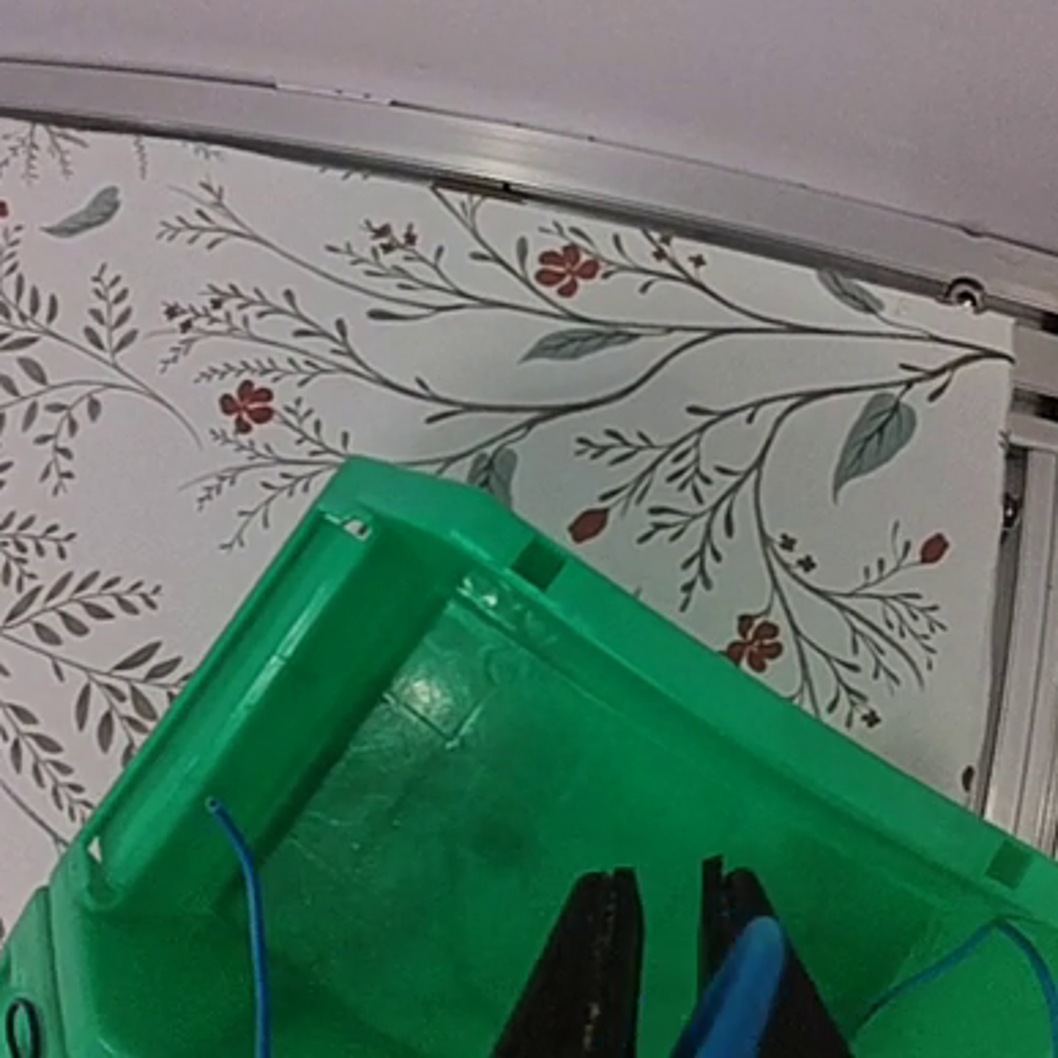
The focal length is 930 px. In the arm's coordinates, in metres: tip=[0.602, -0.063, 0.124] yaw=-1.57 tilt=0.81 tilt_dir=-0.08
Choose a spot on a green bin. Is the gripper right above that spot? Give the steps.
Green bin: pixel (438, 720)
Spot straight below the gripper: (621, 837)
Offset right in the picture ≈ -0.042 m
Offset up in the picture ≈ 0.027 m
Picture right, in the arm's axes = (cos(yaw), sin(yaw)) = (cos(-1.57), sin(-1.57)) = (0.001, -1.000)
Picture up, in the arm's axes = (-sin(yaw), cos(yaw)) = (1.000, 0.001)
Move = offset right × picture right + offset up × picture up = -0.042 × (0.001, -1.000) + 0.027 × (1.000, 0.001) = (0.027, 0.042) m
Goal = tip + move = (0.602, -0.063) + (0.027, 0.042) = (0.629, -0.021) m
Length of the move = √(0.027² + 0.042²) = 0.050 m
Lined up (within 0.02 m)? 0.050 ≥ 0.02, so no
